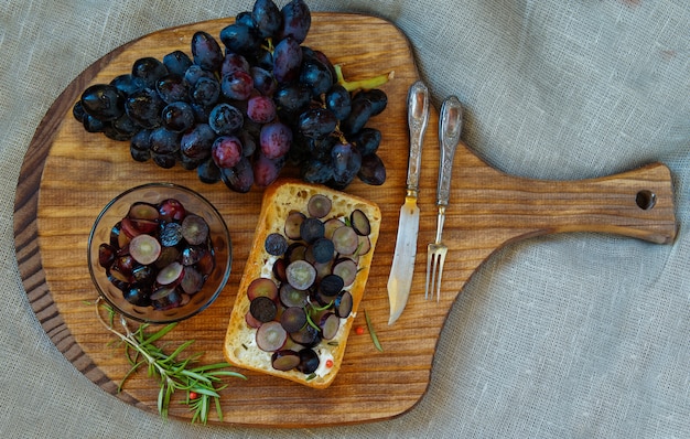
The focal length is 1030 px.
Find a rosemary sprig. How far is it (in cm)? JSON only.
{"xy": [170, 367], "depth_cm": 72.6}
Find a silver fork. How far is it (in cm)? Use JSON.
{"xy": [442, 193], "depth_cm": 74.5}
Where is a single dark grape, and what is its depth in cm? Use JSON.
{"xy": [287, 60], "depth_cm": 66.8}
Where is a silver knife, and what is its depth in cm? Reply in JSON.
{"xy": [410, 204], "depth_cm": 74.2}
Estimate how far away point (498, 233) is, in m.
0.758
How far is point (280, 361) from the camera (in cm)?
70.8
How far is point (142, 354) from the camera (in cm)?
73.0
